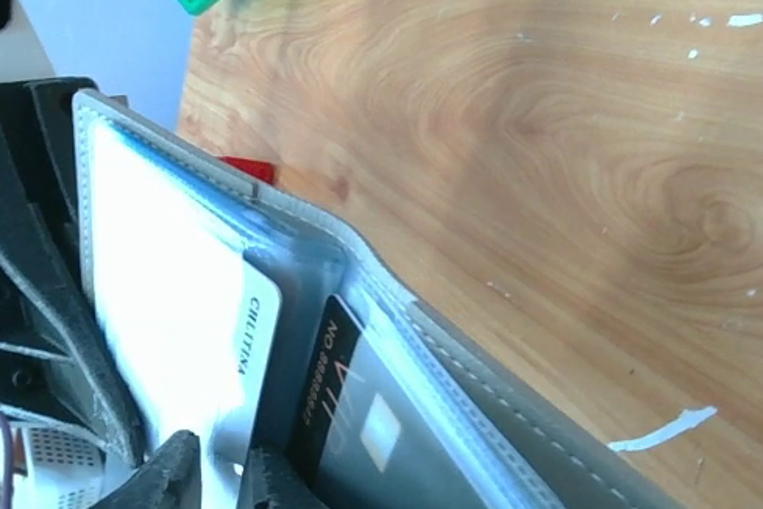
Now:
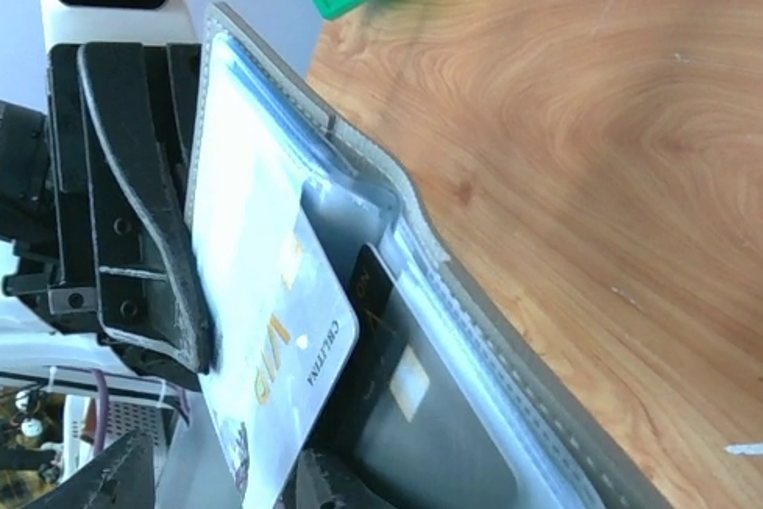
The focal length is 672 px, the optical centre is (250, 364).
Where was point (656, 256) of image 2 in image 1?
[523, 247]
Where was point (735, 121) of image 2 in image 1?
[580, 101]
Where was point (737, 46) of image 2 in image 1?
[572, 22]
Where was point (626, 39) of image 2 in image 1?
[471, 20]
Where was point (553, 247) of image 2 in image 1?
[428, 241]
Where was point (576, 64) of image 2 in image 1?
[429, 48]
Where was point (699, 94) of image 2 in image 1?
[544, 74]
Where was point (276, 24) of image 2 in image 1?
[148, 21]
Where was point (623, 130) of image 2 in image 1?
[479, 115]
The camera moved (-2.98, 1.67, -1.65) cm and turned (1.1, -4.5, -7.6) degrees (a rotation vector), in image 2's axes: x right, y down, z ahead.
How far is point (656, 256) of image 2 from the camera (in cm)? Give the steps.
Match in image 1: (523, 247)
Lens distortion: small
Corrected for the turn = (523, 247) rotated by (-1.1, 4.5, 7.6) degrees = (599, 298)
Disparity in x = 599 - 656 = -57 px
Pixels from centre = 599 - 250 = 349 px
Depth = (focal length * move right - pixels from centre * move ahead) / disparity = (672 * (-2.98) - 349 * (-1.65)) / (-57) = (-2002.56 - (-575.85)) / (-57) = -1426.71 / (-57) = 25.0 cm
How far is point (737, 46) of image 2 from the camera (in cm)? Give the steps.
Match in image 1: (572, 22)
Lens distortion: small
Corrected for the turn = (572, 22) rotated by (-1.1, 4.5, 7.6) degrees = (680, 74)
Disparity in x = 680 - 737 = -57 px
Pixels from centre = 680 - 250 = 430 px
Depth = (focal length * move right - pixels from centre * move ahead) / disparity = (672 * (-2.98) - 430 * (-1.65)) / (-57) = (-2002.56 - (-709.5)) / (-57) = -1293.06 / (-57) = 22.7 cm
